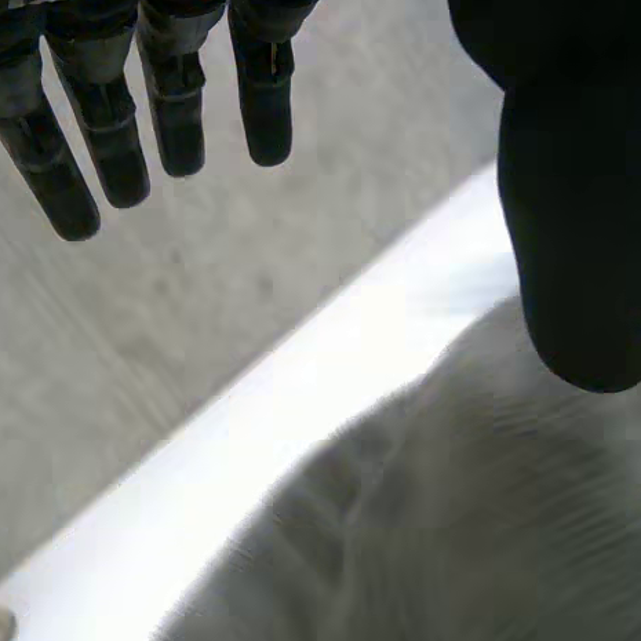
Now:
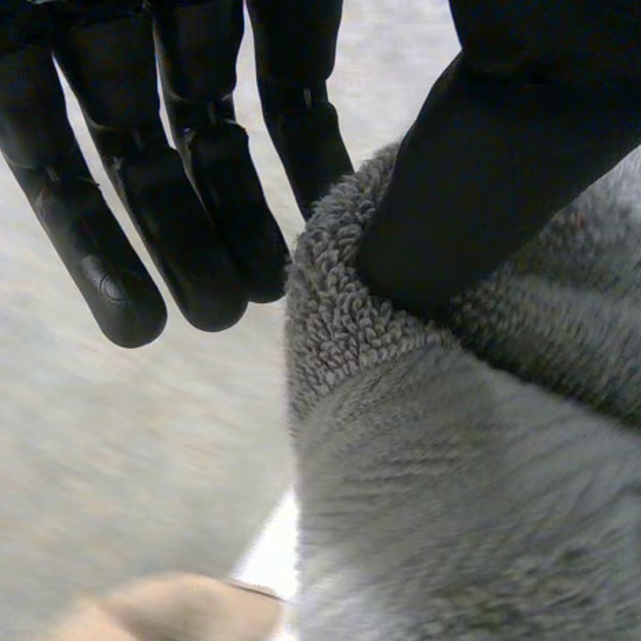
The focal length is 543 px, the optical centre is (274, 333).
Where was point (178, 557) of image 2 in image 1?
out of view
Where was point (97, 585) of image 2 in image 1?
out of view
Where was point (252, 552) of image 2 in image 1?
[22, 568]
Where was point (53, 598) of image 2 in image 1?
out of view
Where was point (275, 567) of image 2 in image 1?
[29, 590]
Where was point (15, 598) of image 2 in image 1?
out of view
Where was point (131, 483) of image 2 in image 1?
out of view
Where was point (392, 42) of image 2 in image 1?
[322, 68]
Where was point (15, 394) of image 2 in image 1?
out of view
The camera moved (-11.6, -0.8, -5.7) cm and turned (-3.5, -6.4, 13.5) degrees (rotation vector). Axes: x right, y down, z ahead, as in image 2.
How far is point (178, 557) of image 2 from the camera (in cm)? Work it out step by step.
Match in image 1: out of view, so can't triangulate
Depth by eye ~ 65.6 cm
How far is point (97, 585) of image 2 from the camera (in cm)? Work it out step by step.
Match in image 1: out of view, so can't triangulate
Depth by eye ~ 62.6 cm
